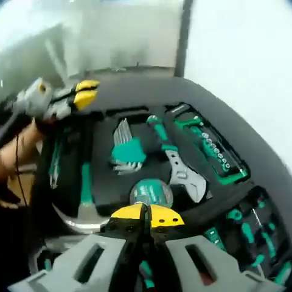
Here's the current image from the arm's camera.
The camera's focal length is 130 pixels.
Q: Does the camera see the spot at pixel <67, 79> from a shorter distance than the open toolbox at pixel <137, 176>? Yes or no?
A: No.
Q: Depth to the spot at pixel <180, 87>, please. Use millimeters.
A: 540 mm.
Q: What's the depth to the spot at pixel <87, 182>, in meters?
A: 0.166 m.
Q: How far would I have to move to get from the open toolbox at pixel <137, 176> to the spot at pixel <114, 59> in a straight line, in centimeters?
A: 75.2 cm.
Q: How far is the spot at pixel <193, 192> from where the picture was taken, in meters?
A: 0.158 m.
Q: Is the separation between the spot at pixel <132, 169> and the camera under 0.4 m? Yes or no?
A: Yes.
